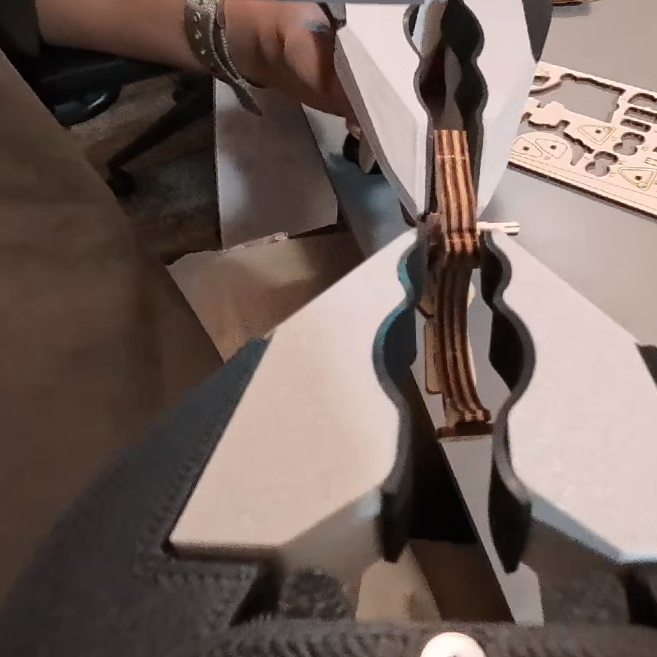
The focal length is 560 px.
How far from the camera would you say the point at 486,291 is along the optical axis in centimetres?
12.0

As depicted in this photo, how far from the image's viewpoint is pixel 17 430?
9.48 inches

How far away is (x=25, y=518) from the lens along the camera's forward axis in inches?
9.05

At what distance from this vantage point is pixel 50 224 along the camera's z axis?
0.290m

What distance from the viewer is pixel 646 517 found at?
6.2 cm

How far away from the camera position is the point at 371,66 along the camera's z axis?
0.162 m

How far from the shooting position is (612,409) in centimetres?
7.5

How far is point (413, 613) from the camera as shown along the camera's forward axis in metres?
0.228
